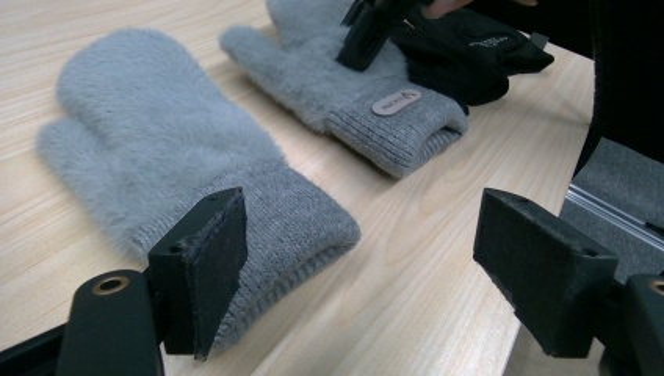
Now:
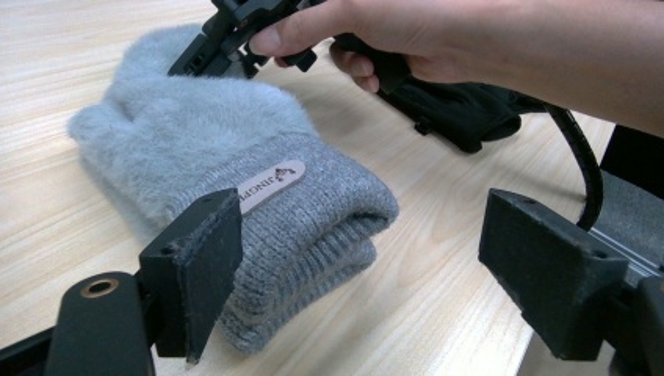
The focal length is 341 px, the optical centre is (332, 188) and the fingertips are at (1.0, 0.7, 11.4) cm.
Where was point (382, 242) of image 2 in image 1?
[367, 219]
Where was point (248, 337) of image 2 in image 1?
[220, 331]
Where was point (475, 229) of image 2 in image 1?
[465, 199]
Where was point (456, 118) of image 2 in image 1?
[441, 82]
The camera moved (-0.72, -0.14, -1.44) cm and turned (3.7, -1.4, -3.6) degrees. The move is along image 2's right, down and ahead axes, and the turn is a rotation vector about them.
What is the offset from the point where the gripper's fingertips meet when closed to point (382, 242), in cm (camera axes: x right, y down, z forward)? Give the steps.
In image 1: (367, 219)
Lens distortion: small
Without the rotation = (367, 219) rotated by (-3.7, 1.4, 3.6) degrees = (373, 244)
Disparity in x = 373 - 382 = -9 px, too small to triangulate
Estimated depth: about 20.7 cm
Right of the camera = (x - centre x) * depth / focal length = (382 - 332) * 20.7 / 341 = 3.0 cm
Down from the camera = (y - centre y) * depth / focal length = (242 - 188) * 20.7 / 341 = 3.3 cm
From the fingertips = (right, down, depth) - fingertips = (3.0, 3.3, 20.7) - (1.0, 0.7, 11.4) = (2.0, 2.6, 9.3) cm
Would closing now pinch that exact spot? no
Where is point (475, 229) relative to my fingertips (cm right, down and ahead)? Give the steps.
In image 1: (465, 199)
Lens distortion: small
Without the rotation = (465, 199) rotated by (-3.7, 1.4, 3.6) degrees = (474, 230)
Disparity in x = 474 - 475 = -1 px, too small to triangulate
Estimated depth: about 22.7 cm
Right of the camera = (x - centre x) * depth / focal length = (475 - 332) * 22.7 / 341 = 9.5 cm
Down from the camera = (y - centre y) * depth / focal length = (229 - 188) * 22.7 / 341 = 2.7 cm
From the fingertips = (right, down, depth) - fingertips = (9.5, 2.7, 22.7) - (1.0, 0.7, 11.4) = (8.5, 2.0, 11.3) cm
Would closing now pinch that exact spot? no
